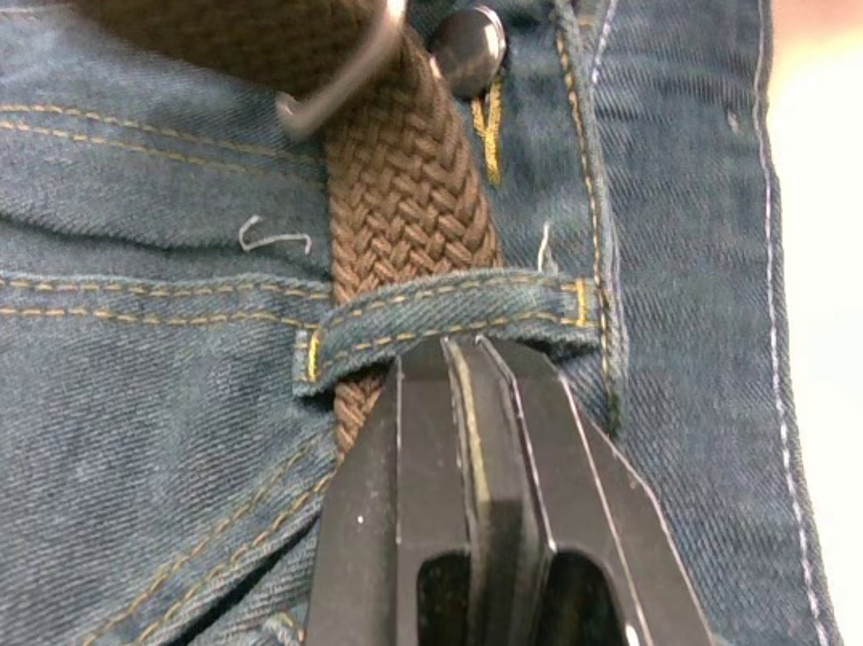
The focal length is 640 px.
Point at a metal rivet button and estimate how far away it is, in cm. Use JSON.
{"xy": [470, 44], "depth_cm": 11.8}
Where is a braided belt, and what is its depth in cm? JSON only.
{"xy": [397, 180], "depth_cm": 10.0}
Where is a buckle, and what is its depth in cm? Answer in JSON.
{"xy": [352, 69], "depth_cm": 9.9}
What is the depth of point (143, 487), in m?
0.090
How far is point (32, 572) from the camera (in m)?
0.083
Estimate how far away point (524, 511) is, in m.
0.060
